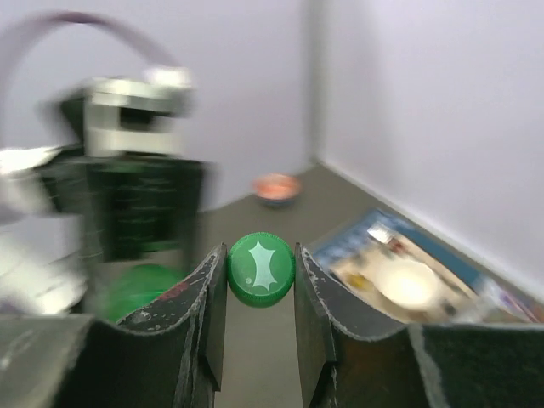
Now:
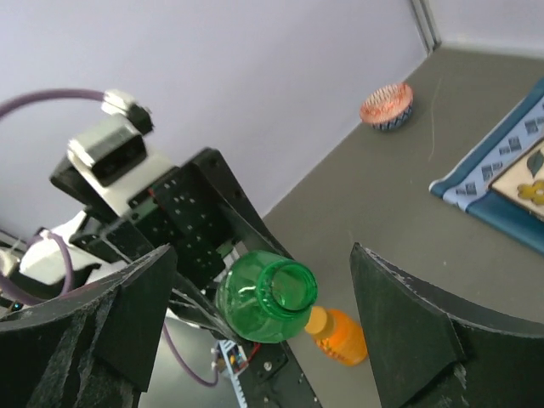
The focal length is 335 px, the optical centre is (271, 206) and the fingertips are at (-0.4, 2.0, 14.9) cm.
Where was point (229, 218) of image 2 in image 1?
[177, 226]
